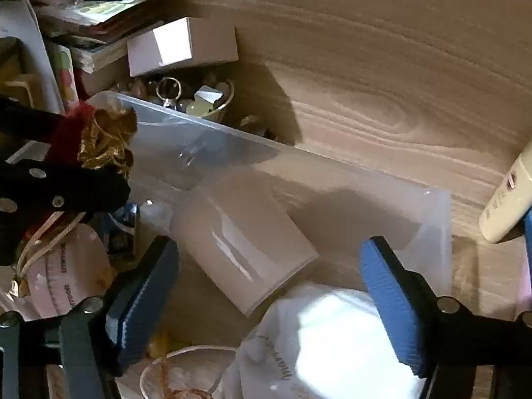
How wide is the pale cylinder at 242,247, so I know how far to open the claw? Give it in centimetres. Round it. Around 7cm
Do you think the wood-grain desk at 400,109 or the white cloth bag at 324,364 is closer to the camera? The white cloth bag
Tell me the distance between the camera and the pale cylinder at 242,247. Give it in centimetres. Round it. Around 15cm
